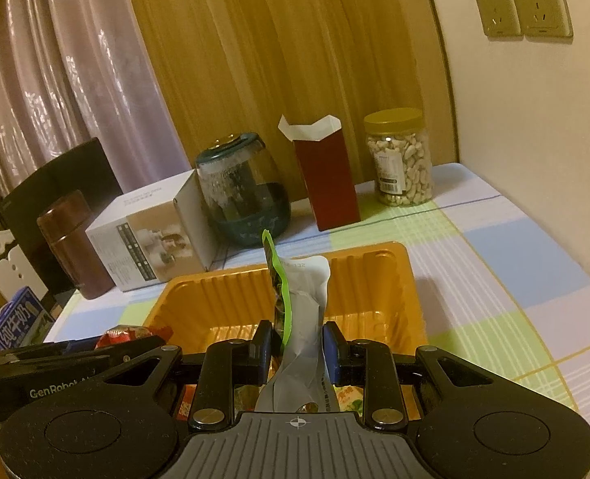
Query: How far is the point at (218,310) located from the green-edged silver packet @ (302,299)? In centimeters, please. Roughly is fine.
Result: Roughly 23 centimeters
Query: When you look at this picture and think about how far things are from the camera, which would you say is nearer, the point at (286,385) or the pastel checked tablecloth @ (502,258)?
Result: The point at (286,385)
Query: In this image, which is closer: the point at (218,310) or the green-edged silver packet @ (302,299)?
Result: The green-edged silver packet @ (302,299)
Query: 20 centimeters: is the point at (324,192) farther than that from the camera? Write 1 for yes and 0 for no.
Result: 1
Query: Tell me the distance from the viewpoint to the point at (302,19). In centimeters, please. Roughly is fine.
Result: Roughly 40 centimeters
